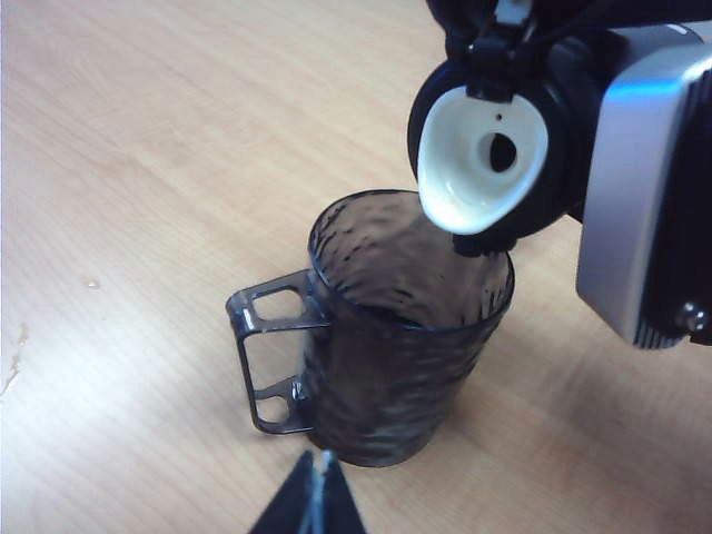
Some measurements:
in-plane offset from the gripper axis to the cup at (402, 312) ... Right 2.6 centimeters, down 6.1 centimeters.
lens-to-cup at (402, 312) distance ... 25.0 centimeters.
